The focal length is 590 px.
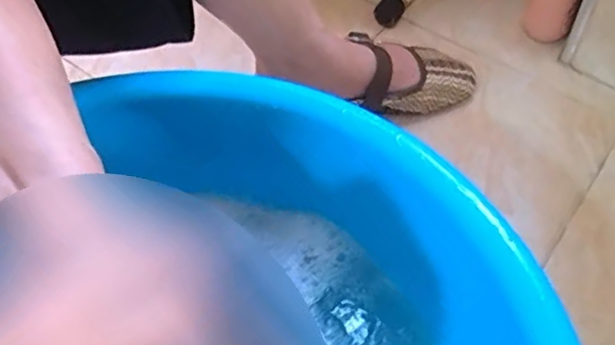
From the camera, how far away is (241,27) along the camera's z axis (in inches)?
20.42

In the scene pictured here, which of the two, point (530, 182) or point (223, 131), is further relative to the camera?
point (530, 182)

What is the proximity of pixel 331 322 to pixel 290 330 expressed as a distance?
31 mm

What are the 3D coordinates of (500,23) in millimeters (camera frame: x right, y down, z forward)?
(243, -189, 713)

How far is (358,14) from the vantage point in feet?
2.44

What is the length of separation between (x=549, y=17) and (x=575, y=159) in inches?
7.40

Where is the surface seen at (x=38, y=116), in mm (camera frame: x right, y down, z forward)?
(-129, -28, 302)

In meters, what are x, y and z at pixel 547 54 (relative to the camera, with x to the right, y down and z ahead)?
(0.291, -0.142, 0.680)

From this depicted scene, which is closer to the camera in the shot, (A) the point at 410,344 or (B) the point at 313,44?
(A) the point at 410,344

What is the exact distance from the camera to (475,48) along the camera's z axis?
700 millimetres

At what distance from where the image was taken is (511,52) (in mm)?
691

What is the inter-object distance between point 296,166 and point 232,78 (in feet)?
0.27

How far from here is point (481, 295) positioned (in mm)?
364

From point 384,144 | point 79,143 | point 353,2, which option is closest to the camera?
point 79,143

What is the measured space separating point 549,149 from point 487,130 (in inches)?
2.68

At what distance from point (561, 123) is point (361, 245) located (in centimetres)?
30.3

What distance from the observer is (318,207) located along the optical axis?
1.562 ft

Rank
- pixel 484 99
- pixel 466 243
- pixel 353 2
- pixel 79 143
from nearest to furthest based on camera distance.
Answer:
pixel 79 143 → pixel 466 243 → pixel 484 99 → pixel 353 2

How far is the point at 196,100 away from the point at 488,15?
1.451 ft

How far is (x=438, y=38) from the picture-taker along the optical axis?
696mm

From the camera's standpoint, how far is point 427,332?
436 mm

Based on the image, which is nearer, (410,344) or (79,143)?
(79,143)

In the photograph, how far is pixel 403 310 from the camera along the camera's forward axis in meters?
0.45
